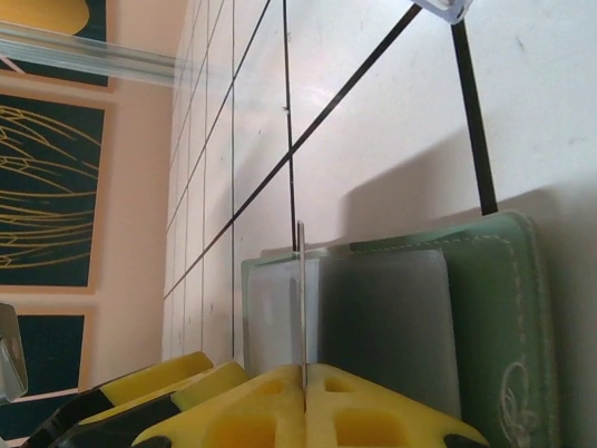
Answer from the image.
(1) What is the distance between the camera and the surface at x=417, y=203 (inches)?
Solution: 4.1in.
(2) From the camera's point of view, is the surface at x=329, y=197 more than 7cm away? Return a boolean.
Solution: True
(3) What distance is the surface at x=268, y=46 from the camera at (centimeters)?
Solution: 23.1cm.
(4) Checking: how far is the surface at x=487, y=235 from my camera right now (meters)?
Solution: 0.076m.
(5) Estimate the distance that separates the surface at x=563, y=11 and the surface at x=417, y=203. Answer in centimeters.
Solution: 4.7cm.
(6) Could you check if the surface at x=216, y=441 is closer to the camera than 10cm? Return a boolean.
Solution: True
